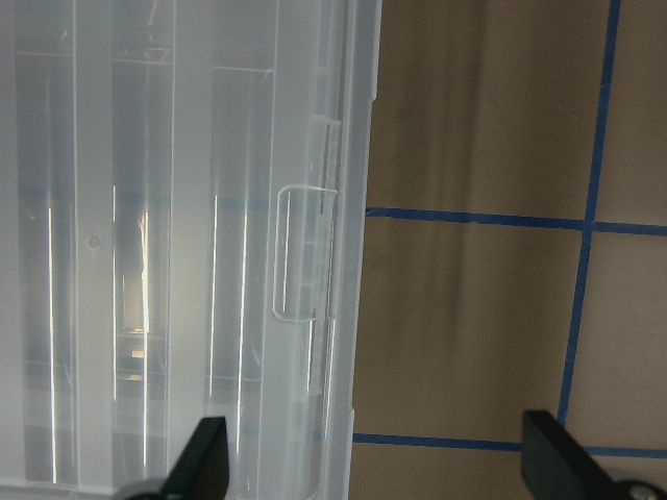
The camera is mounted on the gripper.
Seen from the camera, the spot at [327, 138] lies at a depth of 34.8 cm.
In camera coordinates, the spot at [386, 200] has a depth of 47.5 cm.
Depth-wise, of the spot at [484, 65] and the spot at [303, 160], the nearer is the spot at [303, 160].
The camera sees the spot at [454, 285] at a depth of 48.7 cm.
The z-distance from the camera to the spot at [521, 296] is 48.8 cm.
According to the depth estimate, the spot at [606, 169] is 47.0 cm from the camera.
